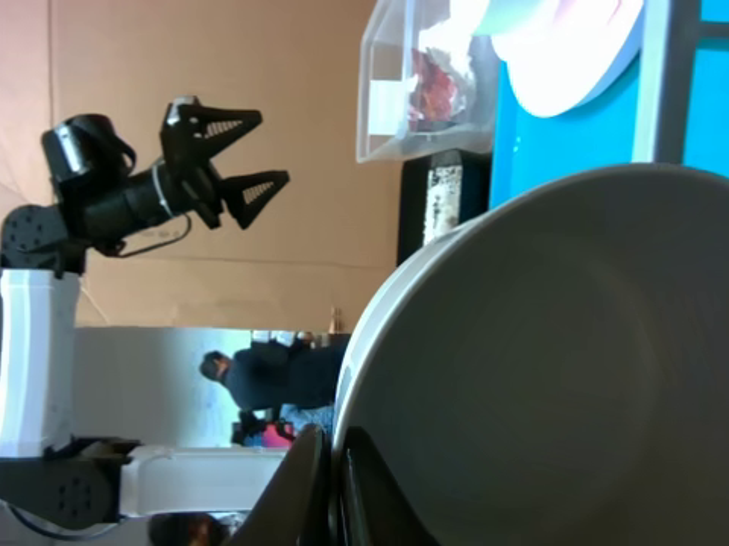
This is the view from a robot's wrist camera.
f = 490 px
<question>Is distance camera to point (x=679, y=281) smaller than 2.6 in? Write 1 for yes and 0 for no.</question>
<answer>0</answer>
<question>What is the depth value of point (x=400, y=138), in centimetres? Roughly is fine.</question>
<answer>49 cm</answer>
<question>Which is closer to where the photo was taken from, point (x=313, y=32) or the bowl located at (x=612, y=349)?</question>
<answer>the bowl located at (x=612, y=349)</answer>
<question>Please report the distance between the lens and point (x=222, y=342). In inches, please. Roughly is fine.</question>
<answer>140 in</answer>
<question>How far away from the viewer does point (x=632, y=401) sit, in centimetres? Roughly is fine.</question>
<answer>15 cm</answer>
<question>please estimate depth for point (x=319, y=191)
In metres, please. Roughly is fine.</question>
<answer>1.05 m</answer>
